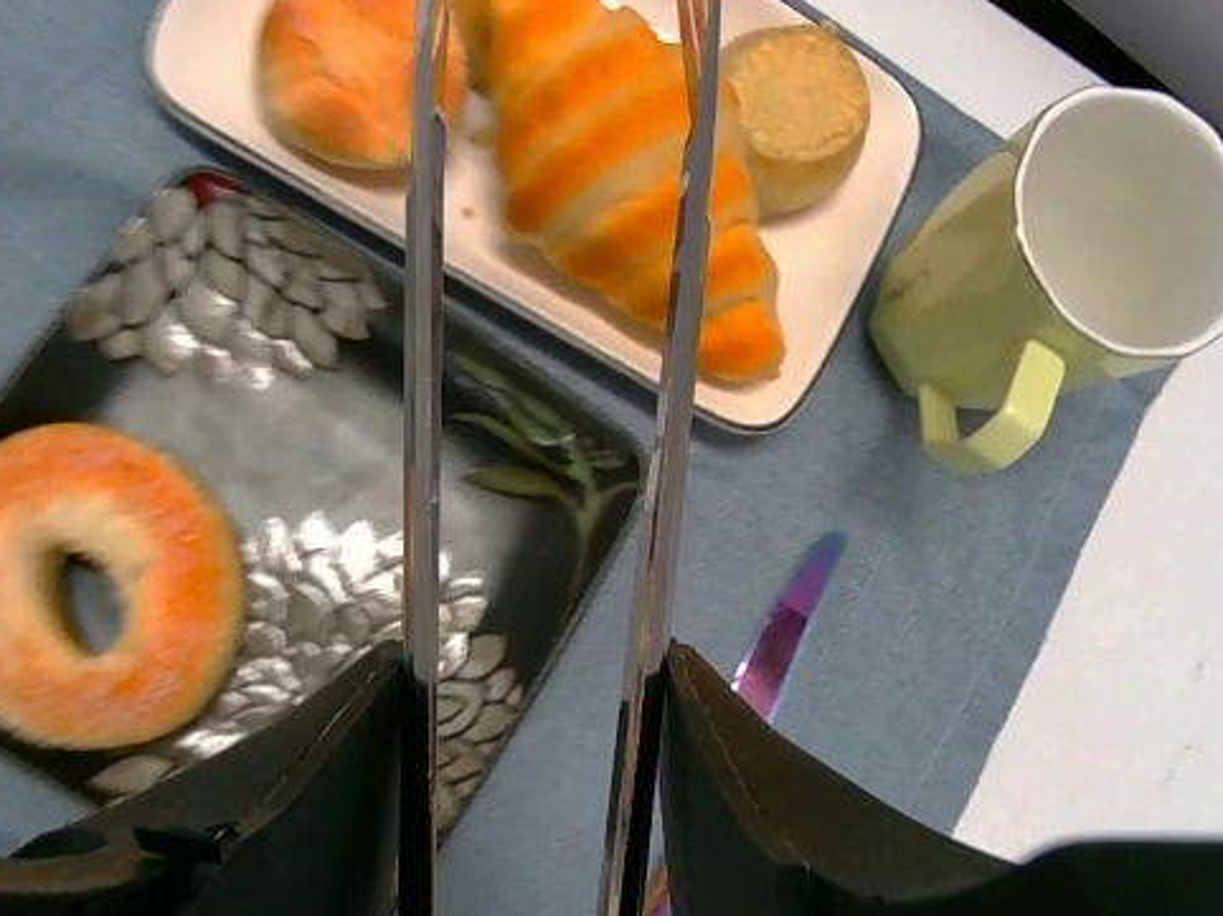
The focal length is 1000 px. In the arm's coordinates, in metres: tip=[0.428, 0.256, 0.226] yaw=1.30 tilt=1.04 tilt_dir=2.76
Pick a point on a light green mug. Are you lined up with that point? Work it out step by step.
Light green mug: pixel (1092, 255)
Going straight down, the gripper lands at: (456, 685)
Error right in the image ≈ 0.181 m
Error up in the image ≈ 0.128 m
Image right, in the arm's axes = (cos(yaw), sin(yaw)) = (cos(1.30), sin(1.30)) = (0.267, 0.964)
Image up, in the arm's axes = (-sin(yaw), cos(yaw)) = (-0.964, 0.267)
Move = error right × image right + error up × image up = 0.181 × (0.267, 0.964) + 0.128 × (-0.964, 0.267) = (-0.075, 0.209) m
Goal = tip + move = (0.428, 0.256) + (-0.075, 0.209) = (0.353, 0.465) m
Length of the move = √((-0.075)² + 0.209²) = 0.222 m
Lined up (within 0.02 m)? 0.222 ≥ 0.02, so no
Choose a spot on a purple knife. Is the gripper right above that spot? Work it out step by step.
Purple knife: pixel (765, 668)
Going straight down, the gripper lands at: (456, 685)
Error right in the image ≈ 0.115 m
Error up in the image ≈ 0.007 m
Image right, in the arm's axes = (cos(yaw), sin(yaw)) = (cos(1.30), sin(1.30)) = (0.267, 0.964)
Image up, in the arm's axes = (-sin(yaw), cos(yaw)) = (-0.964, 0.267)
Move = error right × image right + error up × image up = 0.115 × (0.267, 0.964) + 0.007 × (-0.964, 0.267) = (0.024, 0.113) m
Goal = tip + move = (0.428, 0.256) + (0.024, 0.113) = (0.452, 0.369) m
Length of the move = √(0.024² + 0.113²) = 0.116 m
Lined up (within 0.02 m)? 0.116 ≥ 0.02, so no
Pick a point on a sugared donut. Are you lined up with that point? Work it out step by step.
Sugared donut: pixel (59, 490)
Going straight down, the gripper lands at: (456, 685)
Error right in the image ≈ -0.118 m
Error up in the image ≈ 0.053 m
Image right, in the arm's axes = (cos(yaw), sin(yaw)) = (cos(1.30), sin(1.30)) = (0.267, 0.964)
Image up, in the arm's axes = (-sin(yaw), cos(yaw)) = (-0.964, 0.267)
Move = error right × image right + error up × image up = -0.118 × (0.267, 0.964) + 0.053 × (-0.964, 0.267) = (-0.083, -0.100) m
Goal = tip + move = (0.428, 0.256) + (-0.083, -0.100) = (0.345, 0.156) m
Length of the move = √((-0.083)² + (-0.100)²) = 0.130 m
Lined up (within 0.02 m)? 0.130 ≥ 0.02, so no
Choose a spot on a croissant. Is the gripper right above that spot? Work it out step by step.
Croissant: pixel (589, 95)
Going straight down, the gripper lands at: (456, 685)
Error right in the image ≈ 0.031 m
Error up in the image ≈ 0.175 m
Image right, in the arm's axes = (cos(yaw), sin(yaw)) = (cos(1.30), sin(1.30)) = (0.267, 0.964)
Image up, in the arm's axes = (-sin(yaw), cos(yaw)) = (-0.964, 0.267)
Move = error right × image right + error up × image up = 0.031 × (0.267, 0.964) + 0.175 × (-0.964, 0.267) = (-0.160, 0.077) m
Goal = tip + move = (0.428, 0.256) + (-0.160, 0.077) = (0.268, 0.333) m
Length of the move = √((-0.160)² + 0.077²) = 0.178 m
Lined up (within 0.02 m)? 0.178 ≥ 0.02, so no
